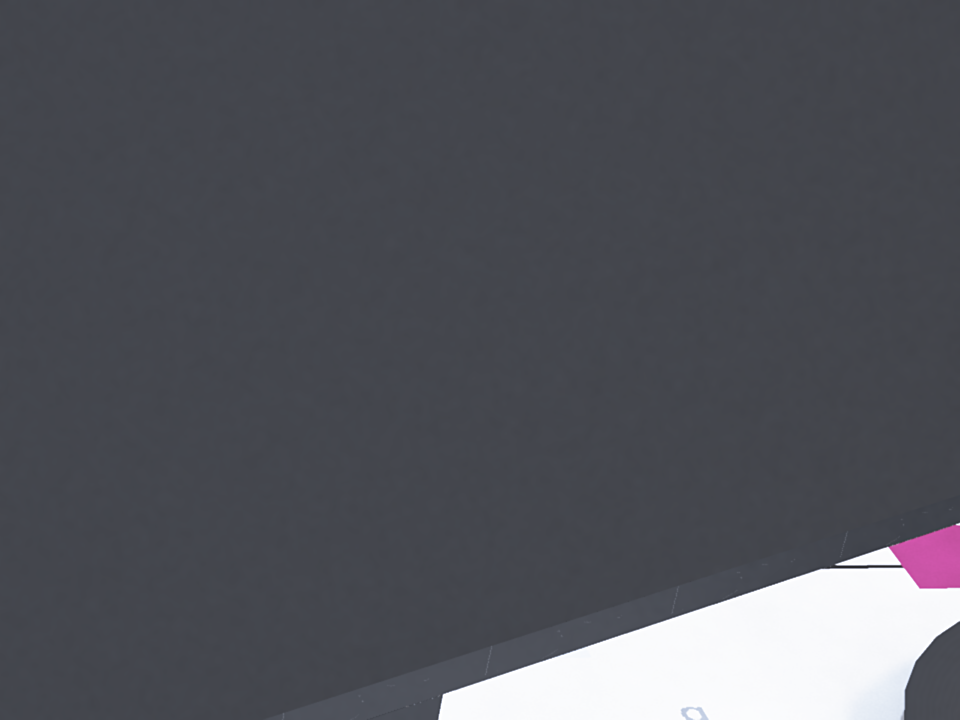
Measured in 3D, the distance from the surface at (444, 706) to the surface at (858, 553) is 21.6 cm.
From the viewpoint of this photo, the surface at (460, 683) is 80.4 cm away.
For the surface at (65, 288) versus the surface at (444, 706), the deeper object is the surface at (444, 706).
